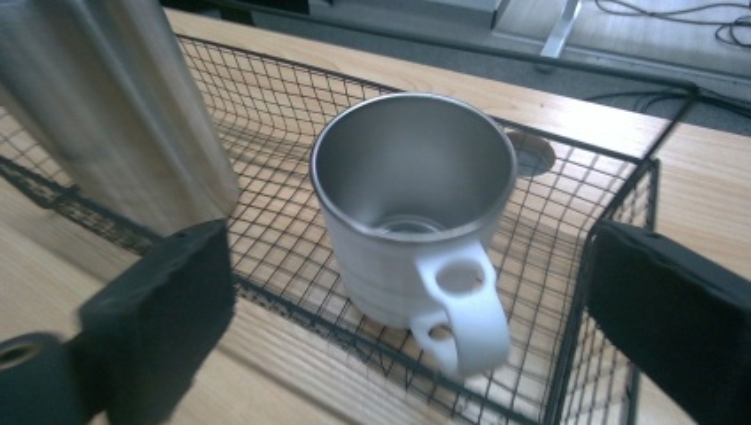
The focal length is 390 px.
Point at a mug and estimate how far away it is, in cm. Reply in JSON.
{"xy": [390, 257], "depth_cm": 14.6}
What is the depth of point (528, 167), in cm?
29.4
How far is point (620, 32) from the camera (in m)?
1.56
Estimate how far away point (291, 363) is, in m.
0.21
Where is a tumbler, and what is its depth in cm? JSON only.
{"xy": [116, 107], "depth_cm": 18.5}
